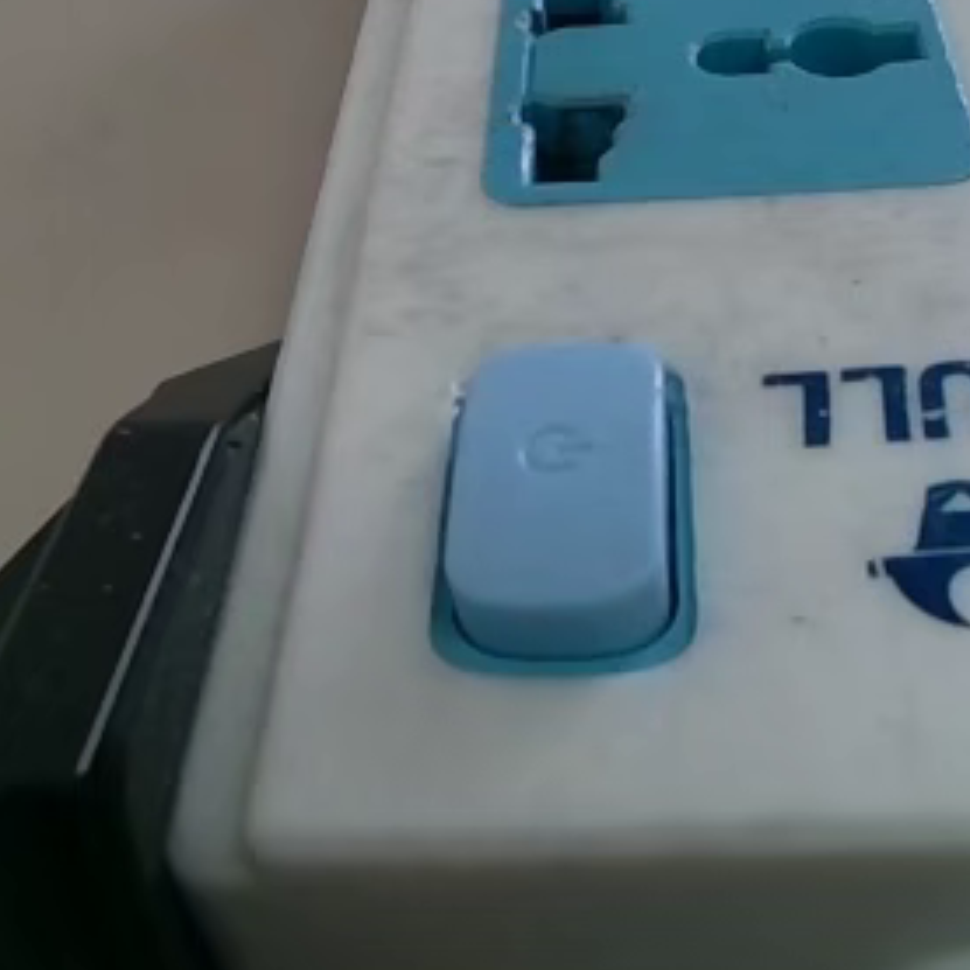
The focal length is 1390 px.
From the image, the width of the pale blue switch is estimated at 1 cm.
